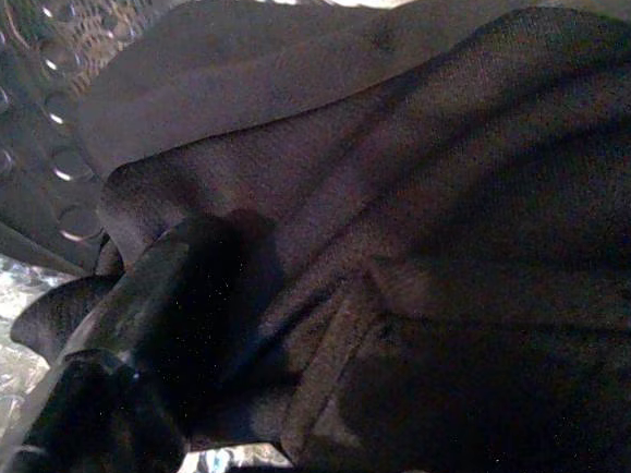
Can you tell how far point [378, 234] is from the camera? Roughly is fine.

0.08 m.

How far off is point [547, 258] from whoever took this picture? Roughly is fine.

0.07 m.

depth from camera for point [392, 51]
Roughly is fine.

0.10 m.

